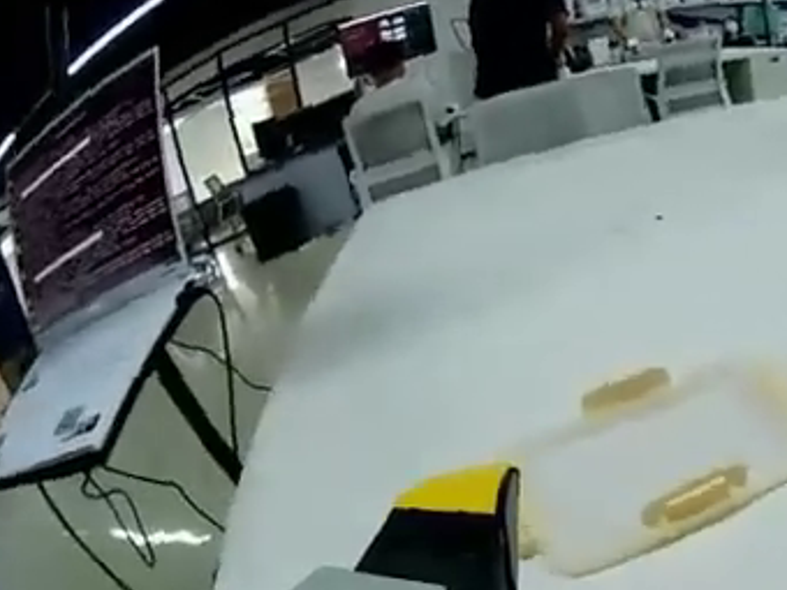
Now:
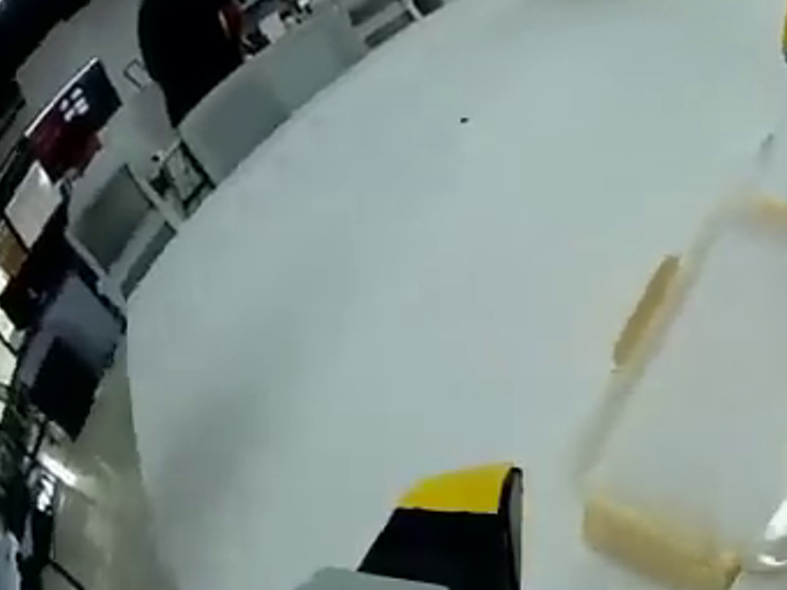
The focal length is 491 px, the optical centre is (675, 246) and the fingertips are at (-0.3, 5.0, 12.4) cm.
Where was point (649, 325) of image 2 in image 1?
[620, 401]
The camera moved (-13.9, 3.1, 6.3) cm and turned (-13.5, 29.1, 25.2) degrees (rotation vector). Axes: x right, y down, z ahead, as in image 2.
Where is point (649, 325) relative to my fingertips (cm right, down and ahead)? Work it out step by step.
In image 1: (620, 401)
Lens distortion: small
Corrected for the turn = (620, 401) rotated by (13.5, -29.1, -25.2) degrees = (407, 366)
Shift in x = 407 - 649 = -242 px
Pixels from centre = 407 - 675 = -268 px
Depth = (focal length × move right - pixels from centre × move ahead) / shift = (491 × (-13.9) - (-268) × 6.3) / (-242) = (-6824.9 - (-1688.4)) / (-242) = -5136.5 / (-242) = 21.2 cm
Right of the camera = (x - centre x) × depth / focal length = (649 - 675) × 21.2 / 491 = -1.1 cm
Down from the camera = (y - centre y) × depth / focal length = (325 - 246) × 21.2 / 491 = 3.4 cm
From the fingertips = (right, down, depth) - fingertips = (-1.1, 3.4, 21.2) - (-0.3, 5.0, 12.4) = (-0.8, -1.6, 8.8) cm
Is that point where the fingertips would close? no
